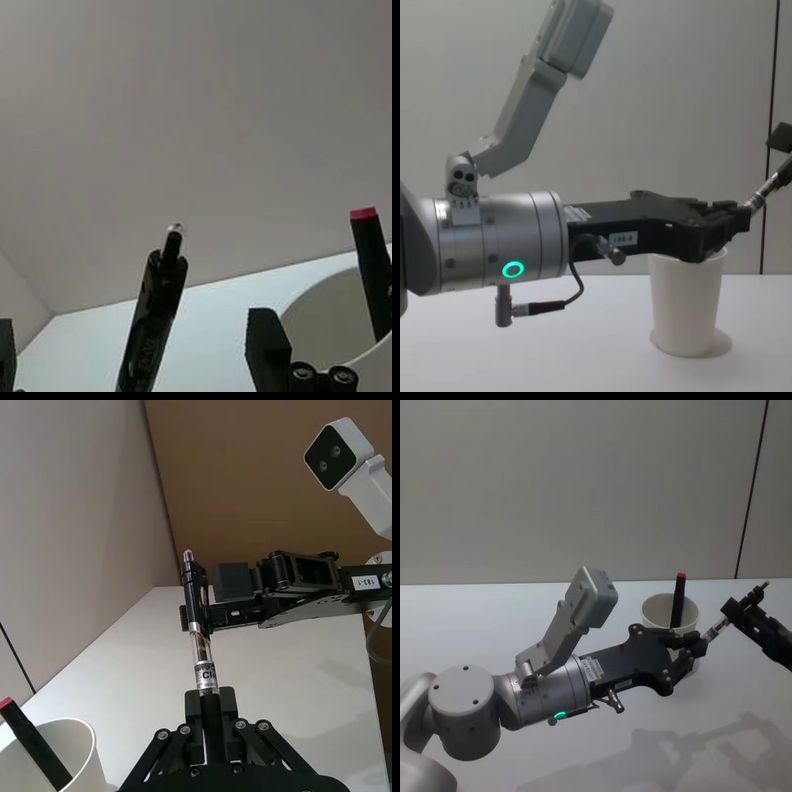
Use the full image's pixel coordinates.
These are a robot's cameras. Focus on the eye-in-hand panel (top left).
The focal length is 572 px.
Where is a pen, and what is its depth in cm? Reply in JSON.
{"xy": [148, 316], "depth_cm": 16.7}
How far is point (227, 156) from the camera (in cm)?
61.3
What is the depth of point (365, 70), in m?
0.48
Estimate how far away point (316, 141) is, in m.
0.54
